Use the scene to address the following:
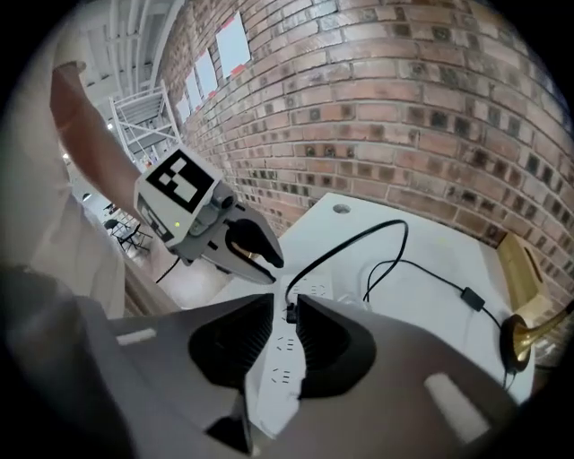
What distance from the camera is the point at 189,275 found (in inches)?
48.15

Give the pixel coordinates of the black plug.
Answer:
(290,315)

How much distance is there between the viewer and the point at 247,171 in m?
0.780

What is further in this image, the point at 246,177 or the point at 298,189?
the point at 246,177

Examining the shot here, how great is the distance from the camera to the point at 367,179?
0.395 meters

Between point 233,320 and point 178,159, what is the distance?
5.72 inches

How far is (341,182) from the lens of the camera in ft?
1.519

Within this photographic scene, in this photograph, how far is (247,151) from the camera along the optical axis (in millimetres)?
668

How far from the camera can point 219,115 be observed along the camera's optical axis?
620 millimetres

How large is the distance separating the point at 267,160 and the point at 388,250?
622 millimetres

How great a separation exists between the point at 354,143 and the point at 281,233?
71.6 centimetres

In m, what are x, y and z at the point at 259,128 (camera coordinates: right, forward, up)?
(-0.124, 0.530, 0.453)

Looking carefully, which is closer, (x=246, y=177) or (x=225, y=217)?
(x=225, y=217)

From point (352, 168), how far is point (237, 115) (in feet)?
2.048

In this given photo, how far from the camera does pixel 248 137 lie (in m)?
0.604

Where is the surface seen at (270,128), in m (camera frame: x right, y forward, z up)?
(-0.070, 0.500, 0.425)

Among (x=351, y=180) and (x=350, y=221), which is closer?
(x=350, y=221)

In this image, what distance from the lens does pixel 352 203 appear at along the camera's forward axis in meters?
0.438
